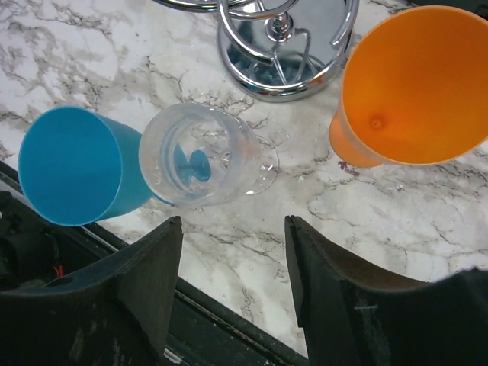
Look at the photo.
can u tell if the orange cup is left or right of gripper right
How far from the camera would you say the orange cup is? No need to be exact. about 224 mm
